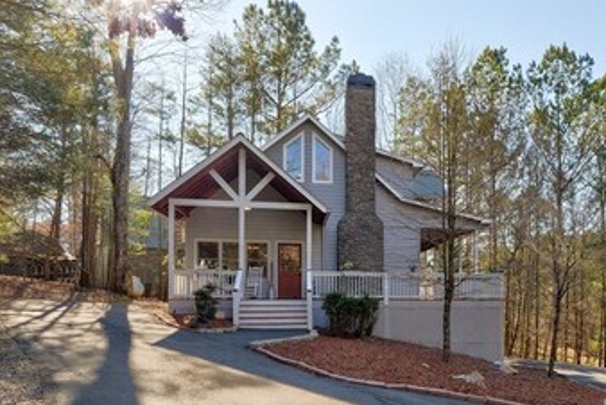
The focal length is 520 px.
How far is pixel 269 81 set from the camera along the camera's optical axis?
26762 mm

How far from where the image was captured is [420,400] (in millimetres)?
7651

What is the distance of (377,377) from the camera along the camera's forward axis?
9018 mm

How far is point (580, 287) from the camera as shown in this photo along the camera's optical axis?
2470 centimetres

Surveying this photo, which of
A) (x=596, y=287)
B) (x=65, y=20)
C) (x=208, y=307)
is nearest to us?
(x=65, y=20)

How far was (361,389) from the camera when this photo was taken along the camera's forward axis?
8.07 meters

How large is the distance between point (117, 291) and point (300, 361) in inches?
606

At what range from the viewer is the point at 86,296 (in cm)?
2161

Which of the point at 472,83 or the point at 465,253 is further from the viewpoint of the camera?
the point at 465,253

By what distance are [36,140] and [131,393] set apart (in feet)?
31.9

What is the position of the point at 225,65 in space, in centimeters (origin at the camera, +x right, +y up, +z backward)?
(-355, 660, -2724)

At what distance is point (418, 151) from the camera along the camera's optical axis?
38.2 ft

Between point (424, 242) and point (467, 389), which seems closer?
point (467, 389)

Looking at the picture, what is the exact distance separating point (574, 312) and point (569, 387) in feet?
66.4

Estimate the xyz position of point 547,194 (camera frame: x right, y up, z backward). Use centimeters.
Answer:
(647, 22, -1295)

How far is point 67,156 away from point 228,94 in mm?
12545

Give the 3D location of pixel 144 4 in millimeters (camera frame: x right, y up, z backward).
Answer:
(-1000, 1285, -3797)

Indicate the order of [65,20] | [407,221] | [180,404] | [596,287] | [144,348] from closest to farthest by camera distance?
1. [180,404]
2. [65,20]
3. [144,348]
4. [407,221]
5. [596,287]

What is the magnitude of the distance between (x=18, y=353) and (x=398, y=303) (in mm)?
8654

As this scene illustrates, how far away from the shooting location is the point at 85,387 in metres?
7.39

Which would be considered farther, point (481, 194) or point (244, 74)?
point (244, 74)

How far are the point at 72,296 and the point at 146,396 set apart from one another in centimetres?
1601

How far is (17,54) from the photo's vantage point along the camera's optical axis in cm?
1096
